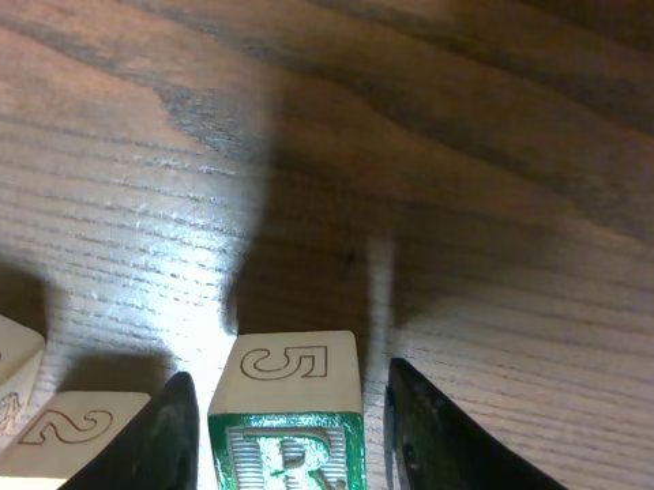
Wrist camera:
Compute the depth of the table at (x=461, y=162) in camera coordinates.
99 millimetres
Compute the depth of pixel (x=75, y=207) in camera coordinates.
100 millimetres
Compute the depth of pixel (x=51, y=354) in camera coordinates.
112 millimetres
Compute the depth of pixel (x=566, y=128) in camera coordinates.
97 millimetres
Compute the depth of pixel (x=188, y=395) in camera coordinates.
86 millimetres
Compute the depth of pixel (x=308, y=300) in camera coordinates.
108 millimetres
